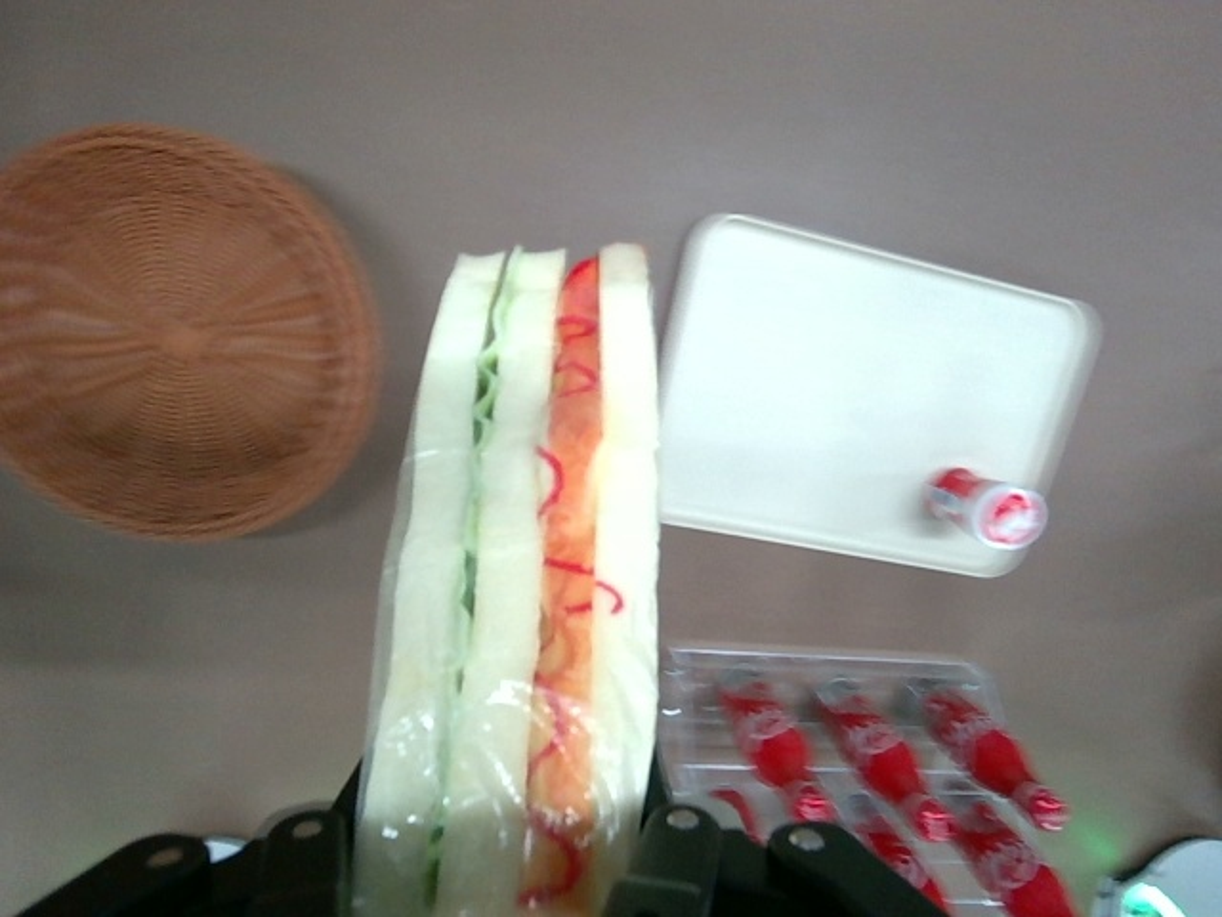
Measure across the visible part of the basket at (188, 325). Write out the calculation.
Physical span ≈ 28.7 cm
Edge pixels: (189, 134), (189, 539)
Span in the image = 539 - 134 = 405 px
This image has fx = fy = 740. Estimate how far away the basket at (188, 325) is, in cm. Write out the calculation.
Depth = focal length · physical span / span in the image = 740 · 28.7 / 405 = 52.4 cm
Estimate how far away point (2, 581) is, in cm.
59.7
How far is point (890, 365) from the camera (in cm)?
65.0
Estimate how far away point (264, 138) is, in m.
0.55
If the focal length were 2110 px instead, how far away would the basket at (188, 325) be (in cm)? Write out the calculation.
Depth = focal length · physical span / span in the image = 2110 · 28.7 / 405 = 149.5 cm
